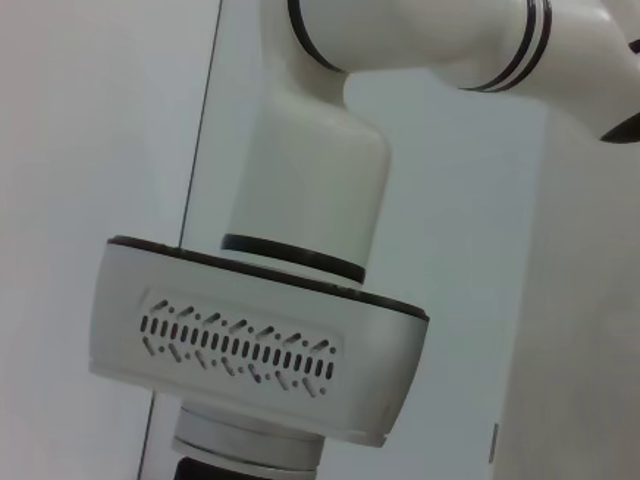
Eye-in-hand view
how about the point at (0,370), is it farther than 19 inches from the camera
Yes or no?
Yes
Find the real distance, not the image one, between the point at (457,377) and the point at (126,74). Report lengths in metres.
0.47 metres
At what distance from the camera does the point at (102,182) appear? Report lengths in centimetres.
87 centimetres
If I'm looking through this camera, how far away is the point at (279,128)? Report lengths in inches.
16 inches
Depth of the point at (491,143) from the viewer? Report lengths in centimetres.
98 centimetres
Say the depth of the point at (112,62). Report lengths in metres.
0.86 metres
